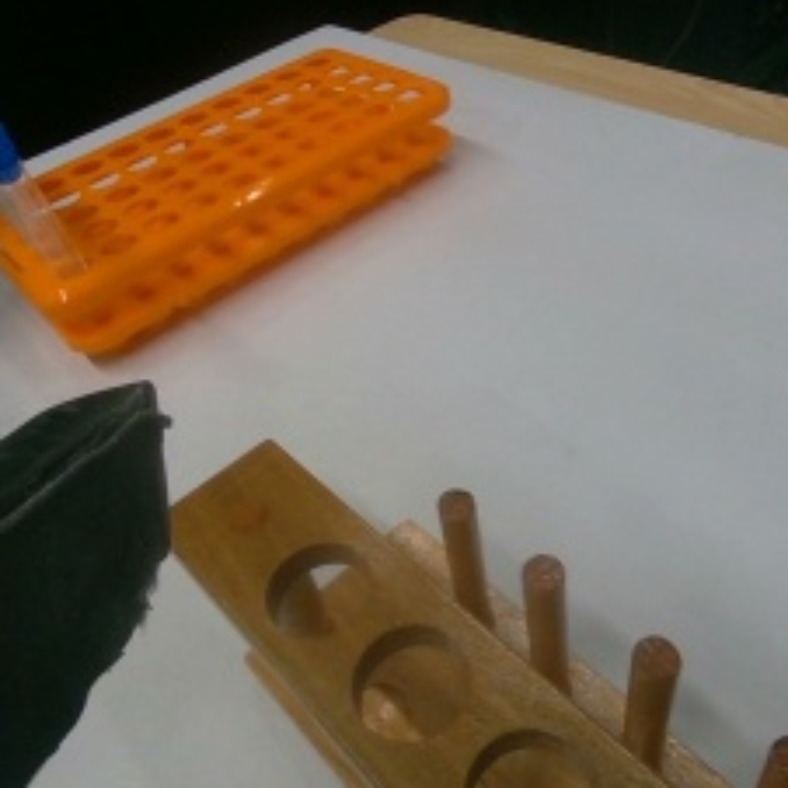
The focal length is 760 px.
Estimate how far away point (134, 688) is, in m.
0.239
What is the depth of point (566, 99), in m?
0.499
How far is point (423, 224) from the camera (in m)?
0.413
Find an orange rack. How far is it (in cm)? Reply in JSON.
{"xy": [242, 176], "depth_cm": 38.3}
